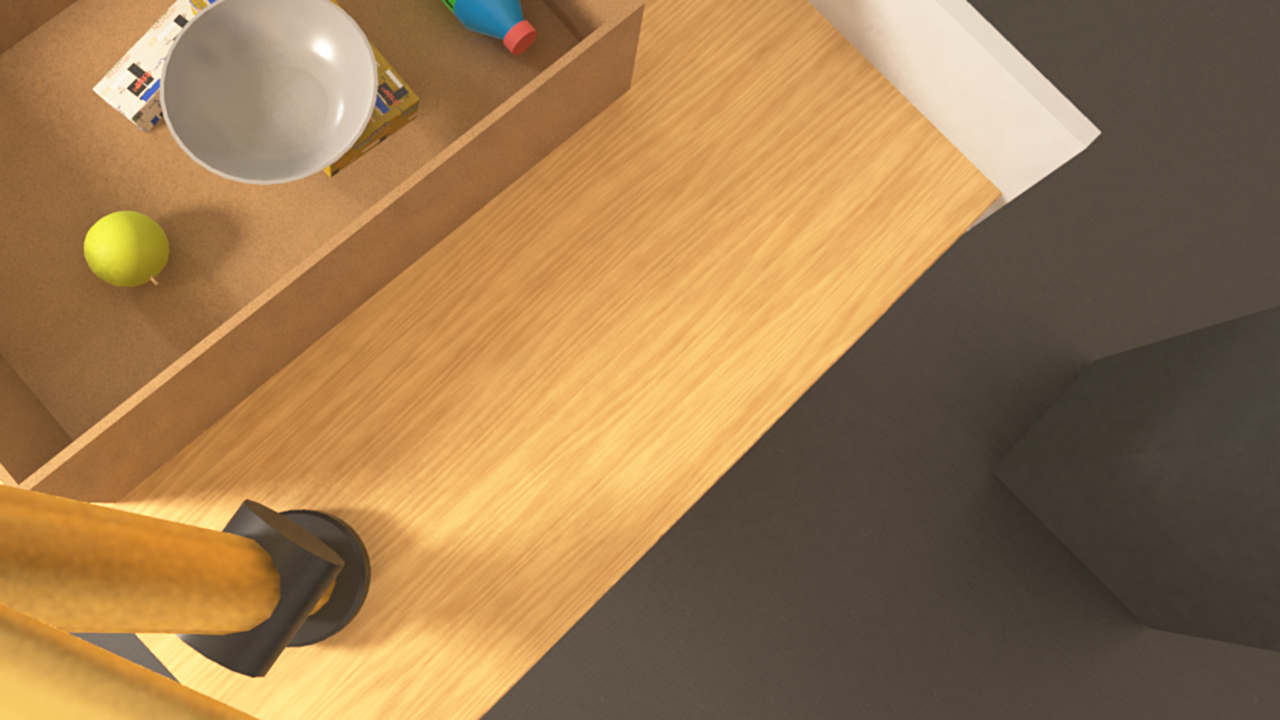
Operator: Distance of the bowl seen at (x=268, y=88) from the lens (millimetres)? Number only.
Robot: 856
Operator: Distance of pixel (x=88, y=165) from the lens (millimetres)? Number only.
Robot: 949
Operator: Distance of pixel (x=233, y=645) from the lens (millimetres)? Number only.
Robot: 718
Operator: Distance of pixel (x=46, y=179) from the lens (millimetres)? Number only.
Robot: 944
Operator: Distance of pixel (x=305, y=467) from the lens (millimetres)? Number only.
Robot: 927
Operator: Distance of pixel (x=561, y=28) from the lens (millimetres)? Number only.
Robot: 1006
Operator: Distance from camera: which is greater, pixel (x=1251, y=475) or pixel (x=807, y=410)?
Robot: pixel (x=807, y=410)
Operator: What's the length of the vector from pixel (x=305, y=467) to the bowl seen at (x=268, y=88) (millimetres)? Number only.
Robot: 327
